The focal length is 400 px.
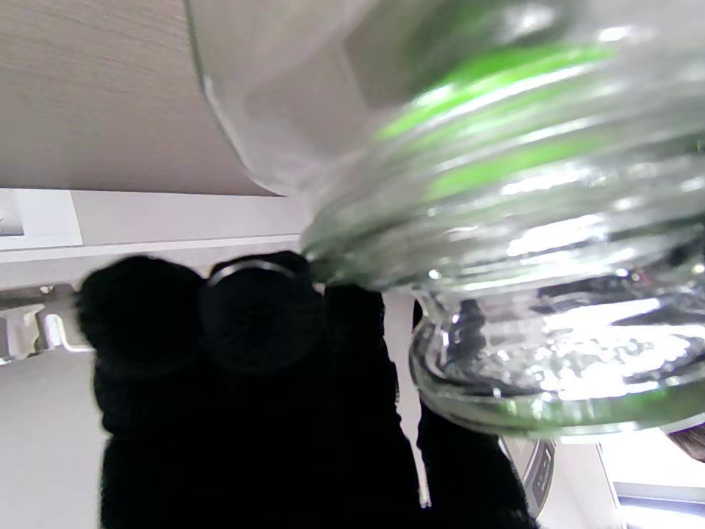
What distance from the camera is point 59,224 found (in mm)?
360

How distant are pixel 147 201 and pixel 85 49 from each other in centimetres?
23.8

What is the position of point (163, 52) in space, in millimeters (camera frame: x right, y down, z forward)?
(-105, -118, 219)

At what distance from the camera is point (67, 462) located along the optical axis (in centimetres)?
29.9

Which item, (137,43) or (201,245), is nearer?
(137,43)

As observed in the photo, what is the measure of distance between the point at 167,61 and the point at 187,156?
14.1 cm

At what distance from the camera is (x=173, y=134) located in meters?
0.31

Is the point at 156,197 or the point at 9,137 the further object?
the point at 156,197

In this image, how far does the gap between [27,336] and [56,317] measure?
0.02 metres

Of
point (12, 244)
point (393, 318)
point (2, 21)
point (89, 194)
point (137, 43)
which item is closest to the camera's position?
point (2, 21)

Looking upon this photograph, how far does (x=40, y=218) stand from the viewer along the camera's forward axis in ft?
1.15

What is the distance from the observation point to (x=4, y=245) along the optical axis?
12.83 inches

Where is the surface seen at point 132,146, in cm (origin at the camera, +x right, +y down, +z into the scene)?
(-17.7, -9.5, 31.8)

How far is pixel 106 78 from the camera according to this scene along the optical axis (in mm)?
229

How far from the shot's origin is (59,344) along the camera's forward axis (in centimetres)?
32.4

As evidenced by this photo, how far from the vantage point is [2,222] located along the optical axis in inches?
13.01

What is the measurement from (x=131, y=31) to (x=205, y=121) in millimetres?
108

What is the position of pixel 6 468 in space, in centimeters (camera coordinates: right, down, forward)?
(-24.3, 14.3, 27.6)

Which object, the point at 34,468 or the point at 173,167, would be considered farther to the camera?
the point at 173,167

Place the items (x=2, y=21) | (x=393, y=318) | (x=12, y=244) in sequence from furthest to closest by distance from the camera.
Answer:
(x=393, y=318), (x=12, y=244), (x=2, y=21)

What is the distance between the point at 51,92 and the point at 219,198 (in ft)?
0.85

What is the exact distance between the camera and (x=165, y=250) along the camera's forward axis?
1.372 feet

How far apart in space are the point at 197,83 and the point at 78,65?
0.214 ft
